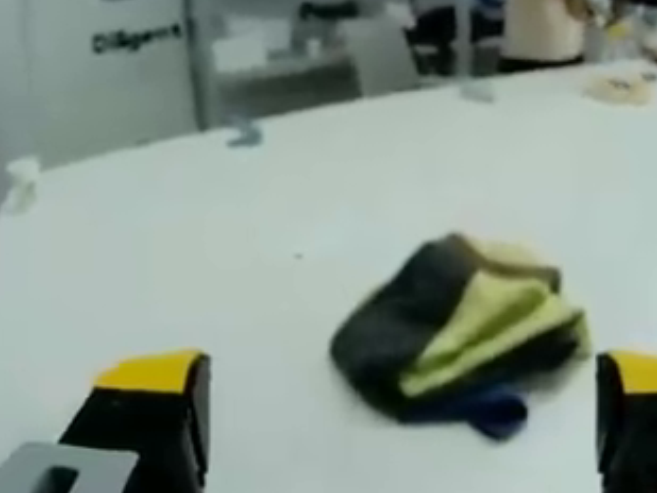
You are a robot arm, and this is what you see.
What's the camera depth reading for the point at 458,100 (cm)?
About 105.5cm
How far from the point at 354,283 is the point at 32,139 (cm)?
About 229.1cm
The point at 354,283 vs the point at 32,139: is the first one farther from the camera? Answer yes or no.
No
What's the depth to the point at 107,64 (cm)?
About 219.1cm
